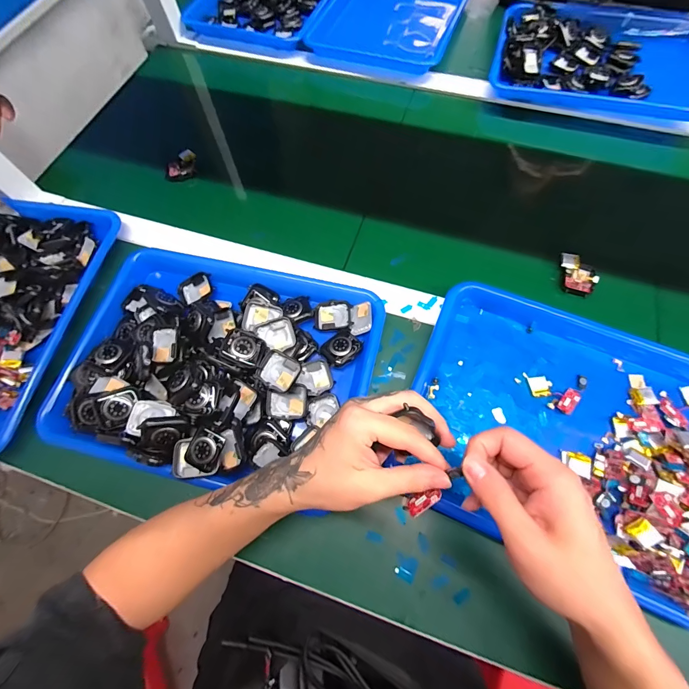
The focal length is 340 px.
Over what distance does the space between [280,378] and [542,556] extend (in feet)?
0.86

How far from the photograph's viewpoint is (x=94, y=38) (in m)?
1.01

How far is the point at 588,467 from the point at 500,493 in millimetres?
180

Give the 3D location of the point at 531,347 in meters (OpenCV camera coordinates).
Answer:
(0.216, 0.003, 0.397)

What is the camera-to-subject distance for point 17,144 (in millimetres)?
921

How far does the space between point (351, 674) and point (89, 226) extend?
62.6cm

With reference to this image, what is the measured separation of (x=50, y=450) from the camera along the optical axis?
40.9cm

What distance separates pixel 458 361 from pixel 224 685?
444mm

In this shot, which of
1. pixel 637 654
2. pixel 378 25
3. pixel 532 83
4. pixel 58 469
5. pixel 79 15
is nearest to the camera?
pixel 637 654

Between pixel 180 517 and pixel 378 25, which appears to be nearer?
pixel 180 517

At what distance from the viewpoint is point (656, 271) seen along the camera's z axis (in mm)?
1124

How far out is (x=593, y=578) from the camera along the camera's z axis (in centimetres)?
19.8

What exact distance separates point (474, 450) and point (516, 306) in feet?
0.78

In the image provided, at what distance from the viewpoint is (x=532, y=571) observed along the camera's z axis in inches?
7.98

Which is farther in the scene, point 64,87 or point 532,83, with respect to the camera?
point 64,87

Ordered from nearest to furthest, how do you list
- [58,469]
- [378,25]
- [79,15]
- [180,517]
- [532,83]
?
[180,517], [58,469], [532,83], [378,25], [79,15]

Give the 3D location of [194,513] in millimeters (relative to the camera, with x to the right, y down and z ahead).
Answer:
(-123, 138, 282)

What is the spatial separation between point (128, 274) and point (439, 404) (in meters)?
0.41

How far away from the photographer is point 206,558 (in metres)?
0.28

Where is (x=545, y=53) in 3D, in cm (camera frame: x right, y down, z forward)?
(33.1, -48.0, 56.6)

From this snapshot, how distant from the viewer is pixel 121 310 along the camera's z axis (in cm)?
42.4

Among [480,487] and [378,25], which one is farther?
[378,25]

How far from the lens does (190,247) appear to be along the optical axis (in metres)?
0.52
